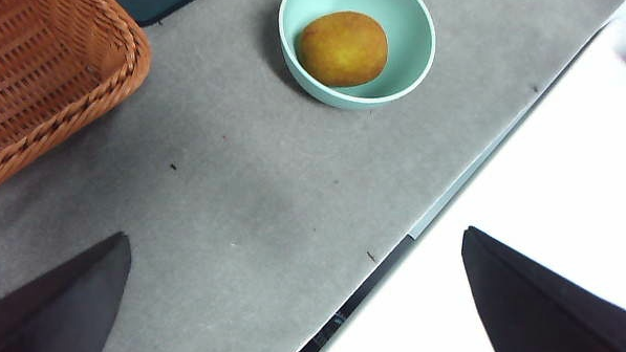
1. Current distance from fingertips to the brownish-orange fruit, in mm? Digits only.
250
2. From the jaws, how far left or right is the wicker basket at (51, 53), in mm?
left: 182
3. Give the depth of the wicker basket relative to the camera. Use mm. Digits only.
351
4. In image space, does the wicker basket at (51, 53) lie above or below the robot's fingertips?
above
